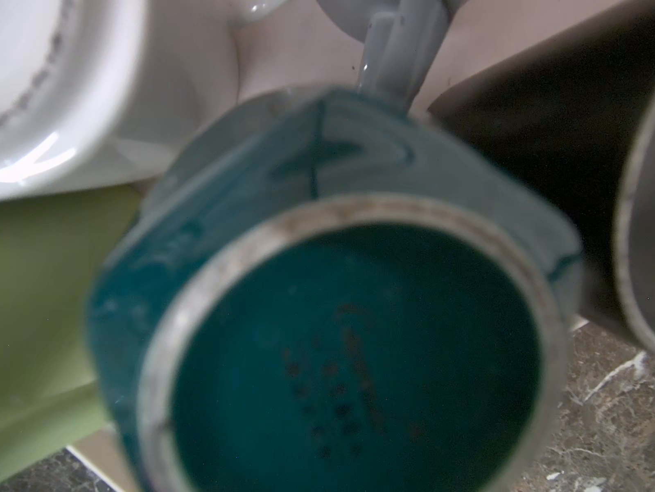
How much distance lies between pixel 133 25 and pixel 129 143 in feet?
0.08

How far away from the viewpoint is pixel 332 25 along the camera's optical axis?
116 millimetres

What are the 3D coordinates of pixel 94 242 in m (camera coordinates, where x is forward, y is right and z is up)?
(0.090, -0.074, 0.001)

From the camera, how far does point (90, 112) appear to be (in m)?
0.05

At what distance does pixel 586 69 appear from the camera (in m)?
0.05

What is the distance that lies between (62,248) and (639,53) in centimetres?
13.6

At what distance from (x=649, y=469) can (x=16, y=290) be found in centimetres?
41.9

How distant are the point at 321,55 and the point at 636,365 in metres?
0.29

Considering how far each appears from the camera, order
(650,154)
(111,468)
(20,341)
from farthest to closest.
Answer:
(111,468), (20,341), (650,154)

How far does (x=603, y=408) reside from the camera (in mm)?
200

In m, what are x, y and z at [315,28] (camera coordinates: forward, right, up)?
(0.115, -0.005, 0.086)

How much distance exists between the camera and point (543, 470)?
0.21 metres

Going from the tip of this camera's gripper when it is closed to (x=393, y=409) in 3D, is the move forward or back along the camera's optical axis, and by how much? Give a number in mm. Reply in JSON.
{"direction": "back", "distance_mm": 50}

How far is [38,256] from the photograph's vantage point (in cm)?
7.3

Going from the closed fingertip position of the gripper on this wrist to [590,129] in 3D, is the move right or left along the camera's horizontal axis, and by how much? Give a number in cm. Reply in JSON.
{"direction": "right", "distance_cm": 4.6}

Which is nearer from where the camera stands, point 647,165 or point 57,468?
point 647,165

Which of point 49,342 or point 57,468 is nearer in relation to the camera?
point 49,342

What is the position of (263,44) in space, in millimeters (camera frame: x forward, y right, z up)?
(115, -27, 79)

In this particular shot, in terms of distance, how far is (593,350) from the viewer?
184 millimetres

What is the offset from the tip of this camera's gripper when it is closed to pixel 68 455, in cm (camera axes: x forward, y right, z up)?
(6.8, -15.0, -6.2)

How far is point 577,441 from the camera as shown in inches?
8.10

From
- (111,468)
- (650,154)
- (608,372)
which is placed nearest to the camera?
(650,154)

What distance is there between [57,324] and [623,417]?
344 millimetres

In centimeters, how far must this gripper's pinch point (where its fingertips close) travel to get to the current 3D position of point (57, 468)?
18.6

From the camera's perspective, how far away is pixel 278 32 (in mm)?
115

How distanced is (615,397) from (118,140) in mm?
322
